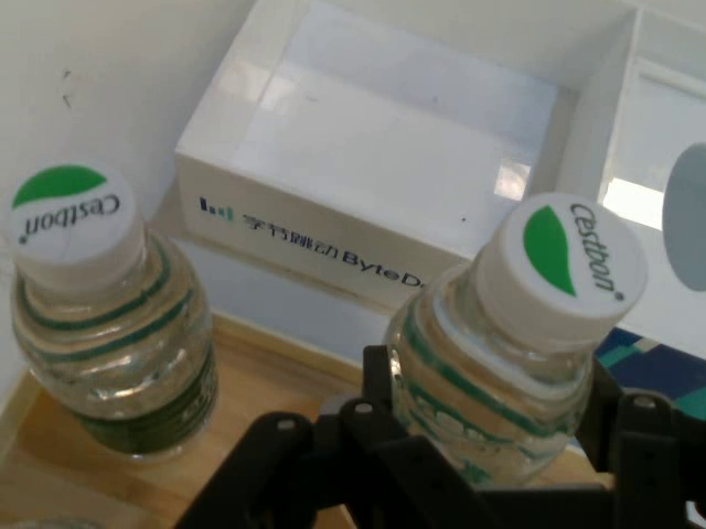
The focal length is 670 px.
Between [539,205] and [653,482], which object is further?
[539,205]

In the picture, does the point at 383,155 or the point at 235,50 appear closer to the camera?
the point at 235,50

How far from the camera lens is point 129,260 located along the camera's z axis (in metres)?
0.174

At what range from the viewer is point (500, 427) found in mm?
150

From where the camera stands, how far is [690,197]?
0.346 metres

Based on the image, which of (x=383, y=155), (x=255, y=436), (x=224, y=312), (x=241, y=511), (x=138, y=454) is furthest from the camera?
(x=383, y=155)

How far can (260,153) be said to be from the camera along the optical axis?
0.400m

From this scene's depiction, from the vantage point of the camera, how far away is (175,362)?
22.4 centimetres

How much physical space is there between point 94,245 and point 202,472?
193mm

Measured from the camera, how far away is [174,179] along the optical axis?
1.281 ft

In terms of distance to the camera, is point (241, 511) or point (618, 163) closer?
point (241, 511)

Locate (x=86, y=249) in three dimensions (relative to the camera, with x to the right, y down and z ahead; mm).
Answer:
(-64, -3, 160)

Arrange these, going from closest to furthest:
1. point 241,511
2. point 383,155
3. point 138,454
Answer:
point 241,511 < point 138,454 < point 383,155

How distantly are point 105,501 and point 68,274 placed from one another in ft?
0.616

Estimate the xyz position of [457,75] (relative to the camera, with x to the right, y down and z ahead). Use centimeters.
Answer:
(6.9, -12.6, 44.9)

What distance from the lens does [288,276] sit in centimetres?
37.8

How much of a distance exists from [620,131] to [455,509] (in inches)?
12.07

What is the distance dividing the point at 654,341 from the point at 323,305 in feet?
0.551

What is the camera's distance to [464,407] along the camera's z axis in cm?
15.1

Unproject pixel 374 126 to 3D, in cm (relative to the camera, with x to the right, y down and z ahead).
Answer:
(1.3, -8.7, 42.1)

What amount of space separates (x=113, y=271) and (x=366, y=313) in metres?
0.217

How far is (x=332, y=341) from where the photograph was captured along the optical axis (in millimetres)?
364

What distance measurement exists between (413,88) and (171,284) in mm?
281
